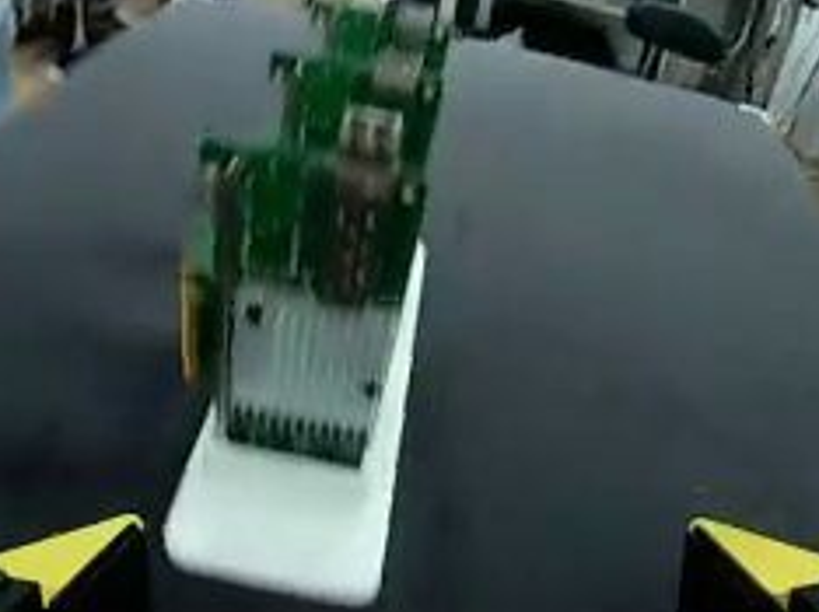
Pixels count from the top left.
A grasp on the module requires a jaw opening of about 61 mm.
Of the white stand and the module, the camera is farther from the white stand.
Between the white stand @ x=274, y=522 and the module @ x=313, y=218, the distance is 130 mm.
